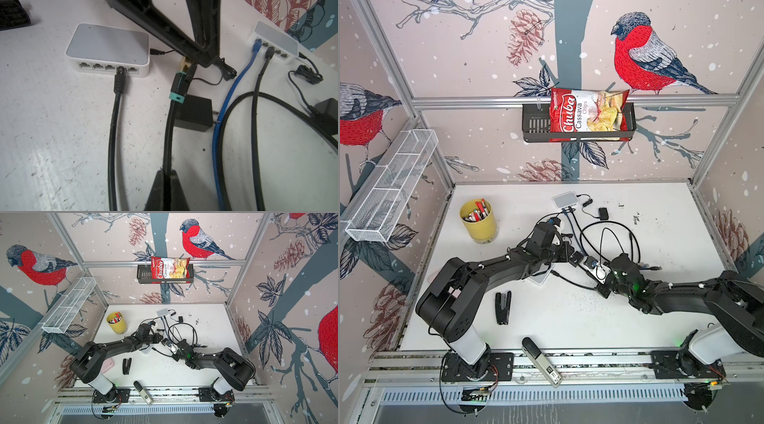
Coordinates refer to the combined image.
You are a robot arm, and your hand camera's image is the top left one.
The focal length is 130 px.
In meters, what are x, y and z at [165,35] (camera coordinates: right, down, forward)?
(-0.002, -0.038, 0.073)

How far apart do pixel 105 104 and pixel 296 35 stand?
539mm

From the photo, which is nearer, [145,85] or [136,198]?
[136,198]

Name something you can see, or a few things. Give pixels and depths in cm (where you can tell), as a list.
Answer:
- black cable (167, 142)
- plug (179, 85): 10.2 cm

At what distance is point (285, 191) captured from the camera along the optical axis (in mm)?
154

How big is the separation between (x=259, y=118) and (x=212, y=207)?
0.141 meters

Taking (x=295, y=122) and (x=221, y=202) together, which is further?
(x=295, y=122)

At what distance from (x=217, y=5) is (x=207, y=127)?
110 millimetres

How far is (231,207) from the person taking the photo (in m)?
0.133

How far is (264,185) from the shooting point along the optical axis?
0.497 feet

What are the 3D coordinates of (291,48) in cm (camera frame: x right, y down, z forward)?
(26.3, -11.5, 27.3)

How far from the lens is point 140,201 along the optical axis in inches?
4.68

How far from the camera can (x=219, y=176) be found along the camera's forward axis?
0.138 metres

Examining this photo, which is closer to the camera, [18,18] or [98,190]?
[98,190]

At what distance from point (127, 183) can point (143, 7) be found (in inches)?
5.30

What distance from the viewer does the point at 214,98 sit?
19.5 centimetres

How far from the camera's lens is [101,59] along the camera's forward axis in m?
0.157

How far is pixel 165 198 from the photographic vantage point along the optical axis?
78 millimetres
